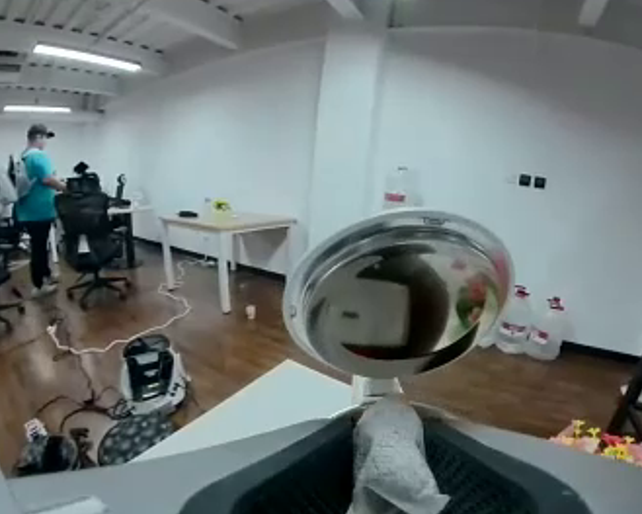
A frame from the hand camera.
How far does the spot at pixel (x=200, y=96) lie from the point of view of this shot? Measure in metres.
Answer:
3.611 m or so.
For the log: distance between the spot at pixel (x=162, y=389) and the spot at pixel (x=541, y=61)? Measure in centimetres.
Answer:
Around 329.9 cm.
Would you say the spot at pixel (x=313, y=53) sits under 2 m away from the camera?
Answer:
no
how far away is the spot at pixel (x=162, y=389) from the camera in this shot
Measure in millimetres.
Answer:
I'd estimate 1400 mm.
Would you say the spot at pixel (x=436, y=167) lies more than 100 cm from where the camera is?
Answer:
yes
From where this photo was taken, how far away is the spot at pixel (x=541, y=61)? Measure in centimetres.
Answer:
Around 163.9 cm.
